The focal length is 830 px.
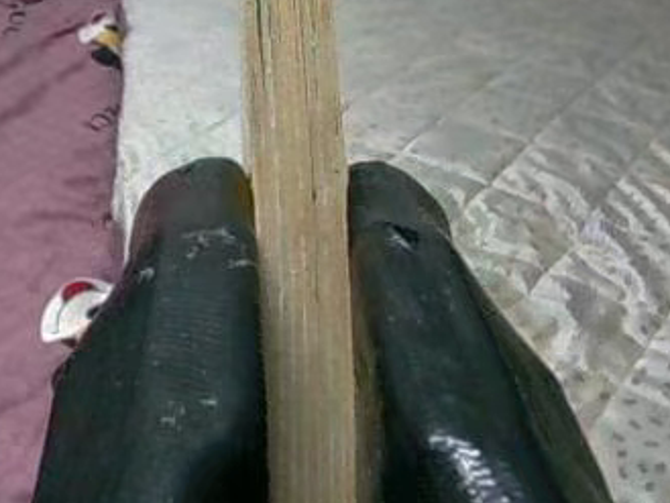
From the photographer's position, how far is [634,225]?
2.401 feet

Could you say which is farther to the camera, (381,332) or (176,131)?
(176,131)

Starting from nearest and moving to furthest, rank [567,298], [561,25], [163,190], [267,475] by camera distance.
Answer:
1. [267,475]
2. [163,190]
3. [567,298]
4. [561,25]

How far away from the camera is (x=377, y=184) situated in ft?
0.279

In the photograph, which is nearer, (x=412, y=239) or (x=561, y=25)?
(x=412, y=239)

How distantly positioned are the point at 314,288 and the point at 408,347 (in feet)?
0.039

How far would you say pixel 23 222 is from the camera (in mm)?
669

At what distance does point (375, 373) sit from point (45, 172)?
723 millimetres

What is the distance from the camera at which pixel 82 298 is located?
60.5cm

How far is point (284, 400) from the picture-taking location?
0.234 feet

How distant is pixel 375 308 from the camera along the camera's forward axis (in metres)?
0.070

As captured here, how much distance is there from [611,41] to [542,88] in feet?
0.566

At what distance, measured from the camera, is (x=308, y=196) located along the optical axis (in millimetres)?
77

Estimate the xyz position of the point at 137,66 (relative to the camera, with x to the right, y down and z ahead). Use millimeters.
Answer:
(-236, -221, 952)

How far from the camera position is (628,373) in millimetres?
598

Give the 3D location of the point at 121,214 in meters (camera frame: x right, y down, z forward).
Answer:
(-0.190, -0.032, 0.720)

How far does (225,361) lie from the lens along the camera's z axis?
63 mm

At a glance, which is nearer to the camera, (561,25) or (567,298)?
(567,298)

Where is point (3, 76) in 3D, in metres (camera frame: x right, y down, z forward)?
(-0.369, -0.193, 0.868)

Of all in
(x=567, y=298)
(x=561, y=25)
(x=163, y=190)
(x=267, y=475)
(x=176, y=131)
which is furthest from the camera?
(x=561, y=25)

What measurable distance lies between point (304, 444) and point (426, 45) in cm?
98.4

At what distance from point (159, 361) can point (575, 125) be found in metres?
0.851
